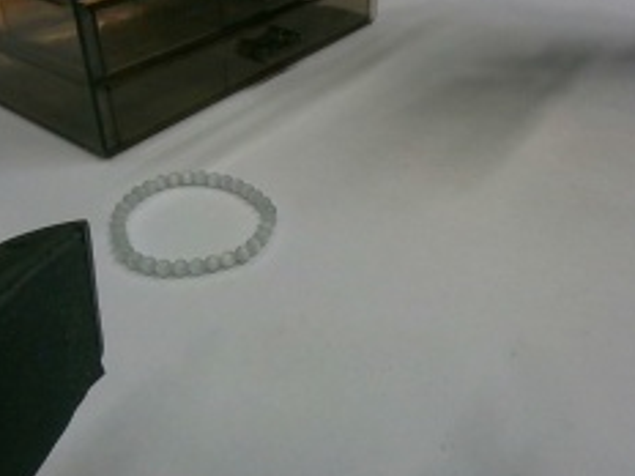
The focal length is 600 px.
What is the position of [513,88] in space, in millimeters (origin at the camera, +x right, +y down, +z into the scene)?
(116, -89, 347)

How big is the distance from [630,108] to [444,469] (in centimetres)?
26.5

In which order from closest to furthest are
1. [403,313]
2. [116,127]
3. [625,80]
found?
[403,313] < [116,127] < [625,80]

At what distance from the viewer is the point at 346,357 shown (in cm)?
19.1

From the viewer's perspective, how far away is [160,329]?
0.646 feet

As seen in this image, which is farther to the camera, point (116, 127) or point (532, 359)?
point (116, 127)

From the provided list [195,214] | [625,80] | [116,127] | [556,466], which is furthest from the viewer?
[625,80]

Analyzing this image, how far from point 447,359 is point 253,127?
16.1cm

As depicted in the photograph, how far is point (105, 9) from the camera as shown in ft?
0.778

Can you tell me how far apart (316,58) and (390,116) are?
81 millimetres

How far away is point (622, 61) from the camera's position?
38.6cm

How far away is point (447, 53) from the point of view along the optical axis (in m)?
0.383

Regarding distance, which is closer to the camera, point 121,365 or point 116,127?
point 121,365

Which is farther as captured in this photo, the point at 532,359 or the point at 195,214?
the point at 195,214

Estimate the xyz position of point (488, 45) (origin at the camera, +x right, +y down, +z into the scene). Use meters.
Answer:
(0.116, -0.131, 0.397)

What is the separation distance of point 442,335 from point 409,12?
31.6 cm

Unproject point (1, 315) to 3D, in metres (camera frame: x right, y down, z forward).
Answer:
(-0.037, 0.009, 0.070)

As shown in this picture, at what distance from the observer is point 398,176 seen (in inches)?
10.63

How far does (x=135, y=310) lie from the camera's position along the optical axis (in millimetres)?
203

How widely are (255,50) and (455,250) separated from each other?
167mm

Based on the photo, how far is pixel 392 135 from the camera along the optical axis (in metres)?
0.298

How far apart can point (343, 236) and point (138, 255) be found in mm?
78

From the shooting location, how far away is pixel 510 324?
20.4cm
